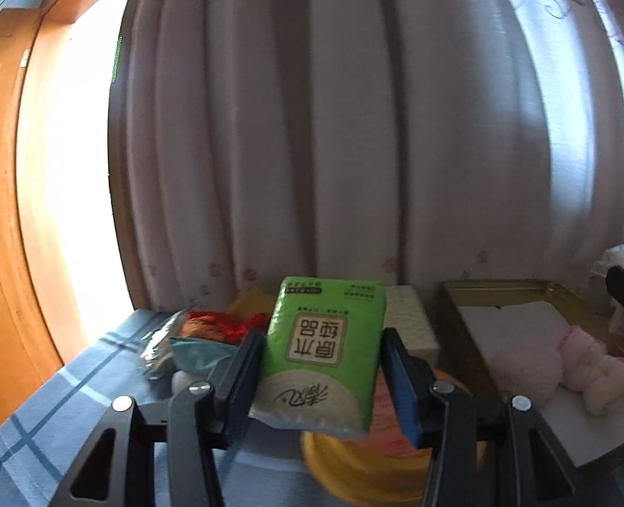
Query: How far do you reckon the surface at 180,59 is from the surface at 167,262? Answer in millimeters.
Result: 271 millimetres
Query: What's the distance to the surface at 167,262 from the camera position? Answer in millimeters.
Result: 344 millimetres
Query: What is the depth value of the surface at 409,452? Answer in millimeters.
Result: 107 millimetres
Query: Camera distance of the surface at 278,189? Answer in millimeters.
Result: 291 millimetres
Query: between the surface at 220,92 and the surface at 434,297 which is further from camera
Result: the surface at 434,297
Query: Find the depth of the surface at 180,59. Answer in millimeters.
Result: 243 millimetres
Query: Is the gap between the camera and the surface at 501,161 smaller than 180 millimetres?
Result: no
